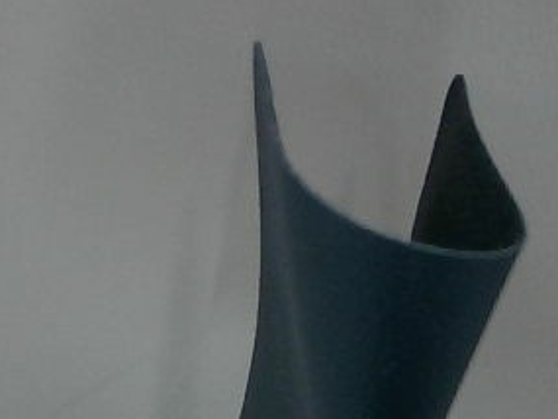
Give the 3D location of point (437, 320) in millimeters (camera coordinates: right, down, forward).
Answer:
(23, 16, 131)

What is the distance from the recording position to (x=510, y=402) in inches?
13.43

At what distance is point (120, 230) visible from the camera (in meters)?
0.349

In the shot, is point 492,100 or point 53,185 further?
point 53,185

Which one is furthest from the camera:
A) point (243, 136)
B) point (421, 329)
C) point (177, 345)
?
point (177, 345)

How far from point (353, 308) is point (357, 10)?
0.204m

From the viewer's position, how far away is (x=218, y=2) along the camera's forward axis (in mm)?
323

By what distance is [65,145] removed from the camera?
34.5cm

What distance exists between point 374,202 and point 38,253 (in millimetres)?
134

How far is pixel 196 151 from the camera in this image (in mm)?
337

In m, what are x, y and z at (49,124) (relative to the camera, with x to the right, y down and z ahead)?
(-0.088, -0.033, 0.343)

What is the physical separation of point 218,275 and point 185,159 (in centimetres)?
4.6

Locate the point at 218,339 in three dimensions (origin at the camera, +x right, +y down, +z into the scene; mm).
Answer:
(-24, 50, 354)

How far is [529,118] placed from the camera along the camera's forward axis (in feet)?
1.038

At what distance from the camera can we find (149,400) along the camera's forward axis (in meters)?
0.364

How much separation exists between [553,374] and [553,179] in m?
0.073

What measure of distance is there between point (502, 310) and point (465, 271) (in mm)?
210

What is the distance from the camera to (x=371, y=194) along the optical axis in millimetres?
331

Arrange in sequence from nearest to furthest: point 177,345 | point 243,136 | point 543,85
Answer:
point 543,85 → point 243,136 → point 177,345

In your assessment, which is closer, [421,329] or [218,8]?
[421,329]

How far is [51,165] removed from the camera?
1.140ft

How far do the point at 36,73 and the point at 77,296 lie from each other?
0.291ft
